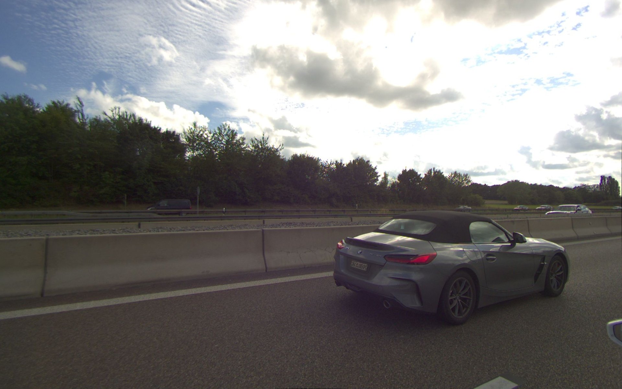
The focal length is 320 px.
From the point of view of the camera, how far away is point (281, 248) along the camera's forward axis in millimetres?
3129

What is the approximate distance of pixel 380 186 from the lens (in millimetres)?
63659

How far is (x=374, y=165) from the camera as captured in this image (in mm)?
63236

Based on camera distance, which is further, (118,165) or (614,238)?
(118,165)

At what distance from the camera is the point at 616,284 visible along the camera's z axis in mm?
5760

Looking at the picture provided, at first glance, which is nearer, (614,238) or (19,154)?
(614,238)

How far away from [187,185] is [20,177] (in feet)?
57.9

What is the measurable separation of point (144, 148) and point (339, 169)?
32.8 metres

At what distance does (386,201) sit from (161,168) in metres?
41.0

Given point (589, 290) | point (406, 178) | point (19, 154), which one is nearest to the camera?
point (589, 290)

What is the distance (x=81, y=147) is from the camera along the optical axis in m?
40.0

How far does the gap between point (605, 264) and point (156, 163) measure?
1797 inches

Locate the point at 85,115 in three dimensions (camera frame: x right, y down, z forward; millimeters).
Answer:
(-28276, -9691, 39558)

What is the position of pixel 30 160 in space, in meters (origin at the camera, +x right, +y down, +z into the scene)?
(-35.37, -4.36, 39.83)

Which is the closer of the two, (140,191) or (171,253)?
(171,253)

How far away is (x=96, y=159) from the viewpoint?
1632 inches

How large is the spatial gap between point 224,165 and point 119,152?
13.8 metres

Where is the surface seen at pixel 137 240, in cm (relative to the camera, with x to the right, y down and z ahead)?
(-303, 72, 549)

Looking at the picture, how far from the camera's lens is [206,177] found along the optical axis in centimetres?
4963

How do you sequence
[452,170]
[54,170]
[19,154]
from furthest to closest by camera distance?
1. [452,170]
2. [54,170]
3. [19,154]

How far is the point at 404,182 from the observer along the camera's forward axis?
67.8 meters

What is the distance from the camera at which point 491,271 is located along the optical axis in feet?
14.1

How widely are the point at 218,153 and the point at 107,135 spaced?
13966mm
